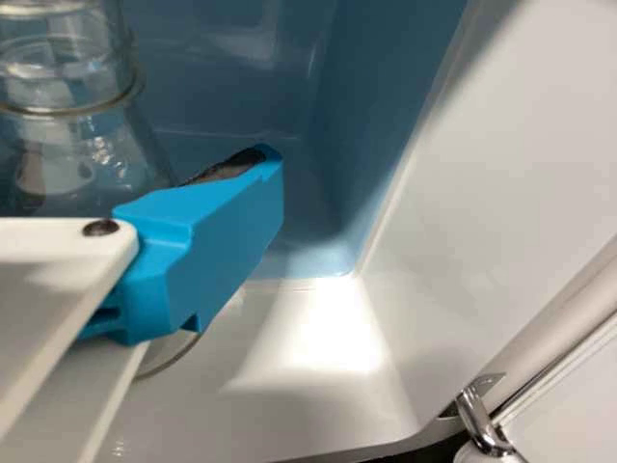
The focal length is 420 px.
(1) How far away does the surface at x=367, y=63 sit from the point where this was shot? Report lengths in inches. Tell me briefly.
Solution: The distance between the lens and the surface at x=367, y=63 is 8.3 inches.
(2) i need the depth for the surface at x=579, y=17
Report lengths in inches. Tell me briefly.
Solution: Relative to the camera, the surface at x=579, y=17 sits at a depth of 3.8 inches.
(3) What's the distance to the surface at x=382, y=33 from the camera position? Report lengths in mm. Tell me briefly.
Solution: Seen from the camera, the surface at x=382, y=33 lies at a depth of 195 millimetres.
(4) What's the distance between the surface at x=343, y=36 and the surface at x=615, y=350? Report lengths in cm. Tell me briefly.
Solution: The distance from the surface at x=343, y=36 to the surface at x=615, y=350 is 19.9 centimetres.
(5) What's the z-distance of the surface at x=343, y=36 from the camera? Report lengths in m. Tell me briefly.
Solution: Seen from the camera, the surface at x=343, y=36 lies at a depth of 0.237 metres.
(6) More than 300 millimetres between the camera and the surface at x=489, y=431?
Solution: No
